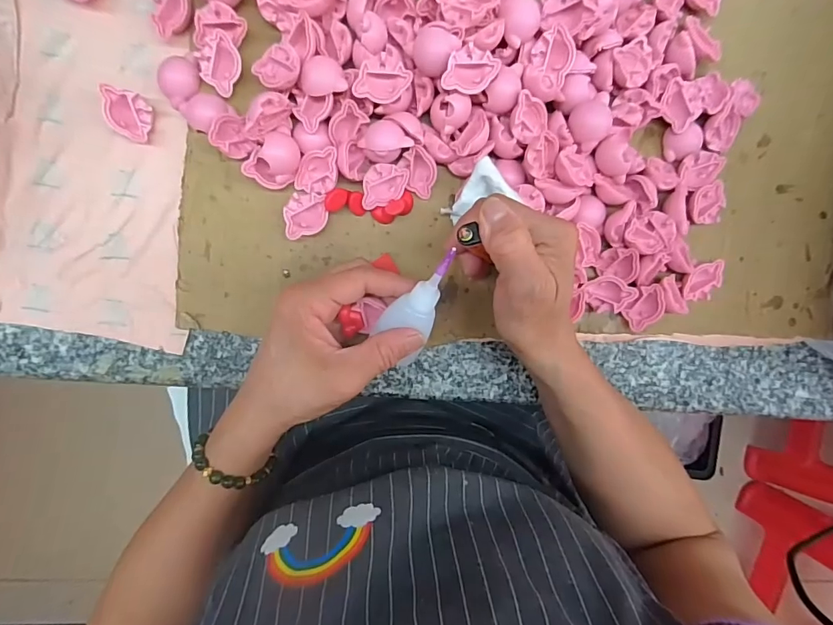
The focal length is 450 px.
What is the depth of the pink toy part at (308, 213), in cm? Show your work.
Opposite edges: (297, 192), (297, 239)
Physical size: about 3.3 cm
Size in the image = 239 - 192 = 47 px
Distance from the camera = focal length * physical size / size in the image = 450 * 3.3 / 47 = 31.6 cm
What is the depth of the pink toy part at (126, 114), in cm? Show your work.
Opposite edges: (100, 84), (147, 142)
Physical size: about 5.0 cm
Size in the image = sqrt((147 - 100)^2 + (142 - 84)^2) = 75 px
Distance from the camera = focal length * physical size / size in the image = 450 * 5.0 / 75 = 30.0 cm
